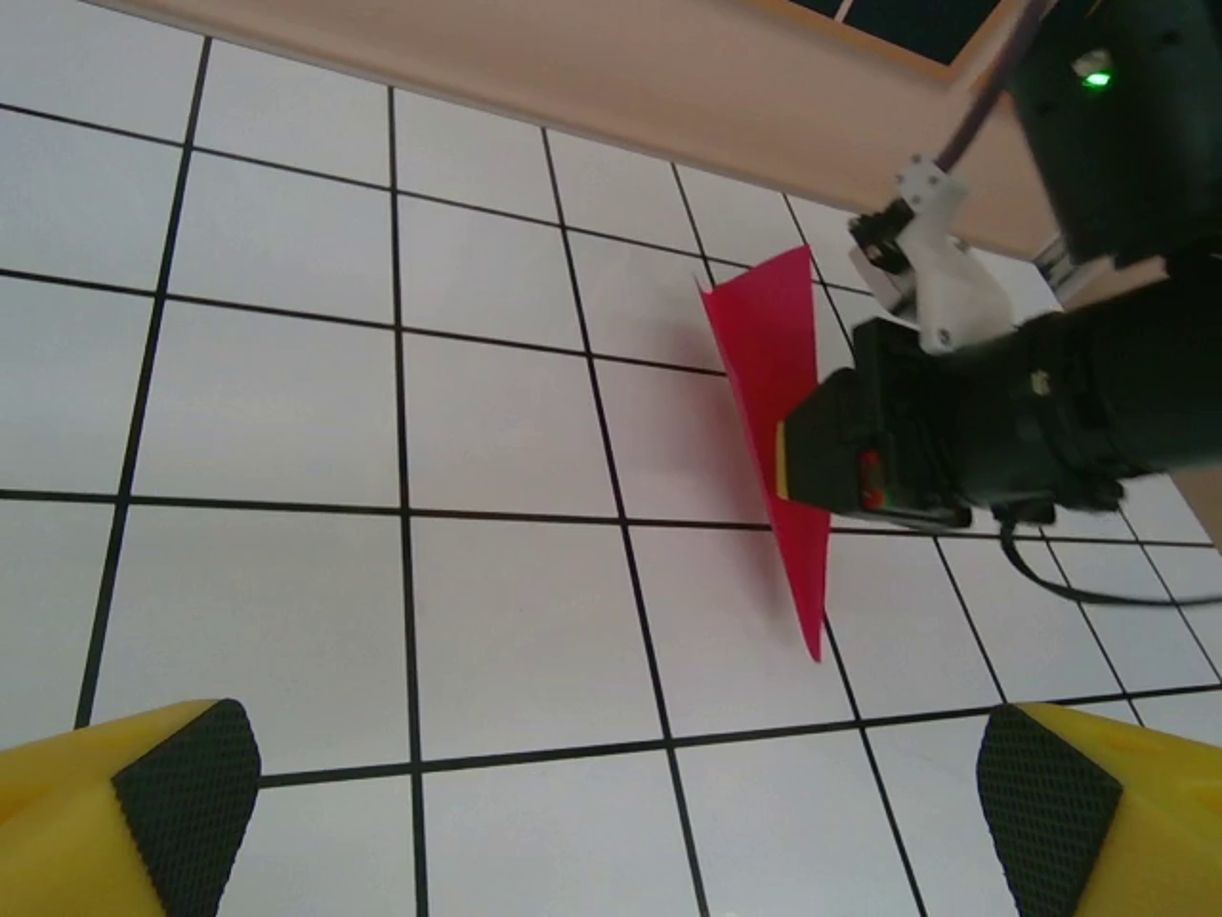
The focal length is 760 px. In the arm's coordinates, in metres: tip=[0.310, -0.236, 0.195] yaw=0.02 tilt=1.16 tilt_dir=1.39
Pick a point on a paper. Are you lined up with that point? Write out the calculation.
Paper: at (760, 314)
Going straight down, the gripper lands at: (361, 911)
Gap right in the image ≈ 0.125 m
Gap up in the image ≈ 0.247 m
Image right, in the arm's axes = (cos(yaw), sin(yaw)) = (cos(0.02), sin(0.02)) = (1.000, 0.020)
Image up, in the arm's axes = (-sin(yaw), cos(yaw)) = (-0.020, 1.000)
Move = gap right × image right + gap up × image up = 0.125 × (1.000, 0.020) + 0.247 × (-0.020, 1.000) = (0.120, 0.249) m
New position = tip + move = (0.310, -0.236) + (0.120, 0.249) = (0.430, 0.013) m
Length of the move = √(0.120² + 0.249²) = 0.276 m
Lined up (within 0.02 m)? 0.276 ≥ 0.02, so no
